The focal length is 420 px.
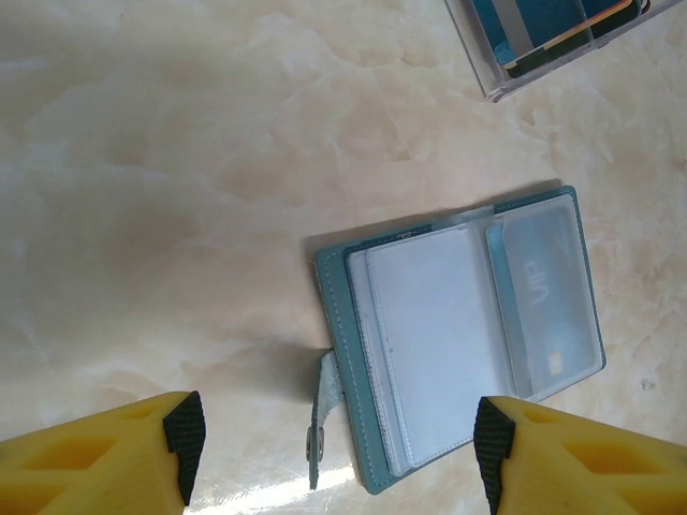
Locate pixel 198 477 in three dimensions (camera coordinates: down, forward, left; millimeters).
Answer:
(76, 147, 49)

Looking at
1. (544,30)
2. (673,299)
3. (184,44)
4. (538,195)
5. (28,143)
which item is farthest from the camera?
(673,299)

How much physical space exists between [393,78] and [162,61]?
0.314 feet

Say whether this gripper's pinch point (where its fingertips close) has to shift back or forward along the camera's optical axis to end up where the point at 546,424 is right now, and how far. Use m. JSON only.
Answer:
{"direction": "back", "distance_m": 0.019}

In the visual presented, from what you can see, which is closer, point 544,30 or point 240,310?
point 240,310

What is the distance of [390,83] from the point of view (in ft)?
0.608

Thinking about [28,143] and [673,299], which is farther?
[673,299]

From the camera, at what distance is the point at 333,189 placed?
0.565 feet

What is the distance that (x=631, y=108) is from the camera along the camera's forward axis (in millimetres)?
265

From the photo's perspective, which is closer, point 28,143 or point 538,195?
point 28,143

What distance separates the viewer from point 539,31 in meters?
0.190

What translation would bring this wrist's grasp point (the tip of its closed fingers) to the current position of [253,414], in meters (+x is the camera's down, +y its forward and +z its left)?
(0.023, 0.062, 0.031)

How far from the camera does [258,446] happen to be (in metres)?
0.156

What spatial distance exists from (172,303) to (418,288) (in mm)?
97

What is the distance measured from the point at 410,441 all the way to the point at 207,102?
0.155 meters

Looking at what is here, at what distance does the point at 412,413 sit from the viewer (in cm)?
17.6

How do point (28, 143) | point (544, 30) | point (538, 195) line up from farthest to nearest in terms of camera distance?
1. point (538, 195)
2. point (544, 30)
3. point (28, 143)

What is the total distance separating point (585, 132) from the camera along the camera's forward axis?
24.4 cm

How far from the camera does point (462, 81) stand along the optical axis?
20.4 centimetres

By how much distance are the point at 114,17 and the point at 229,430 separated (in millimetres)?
147

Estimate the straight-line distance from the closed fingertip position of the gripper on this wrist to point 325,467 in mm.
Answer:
89

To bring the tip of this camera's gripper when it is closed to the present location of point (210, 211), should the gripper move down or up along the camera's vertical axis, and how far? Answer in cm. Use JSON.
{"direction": "up", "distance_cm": 5.2}

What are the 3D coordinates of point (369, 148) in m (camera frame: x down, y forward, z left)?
(-0.048, 0.180, -0.014)

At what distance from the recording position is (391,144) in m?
0.185

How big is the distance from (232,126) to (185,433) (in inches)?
4.35

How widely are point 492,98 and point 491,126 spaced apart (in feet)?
0.048

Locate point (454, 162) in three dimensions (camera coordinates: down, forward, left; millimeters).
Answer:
(-47, 200, -56)
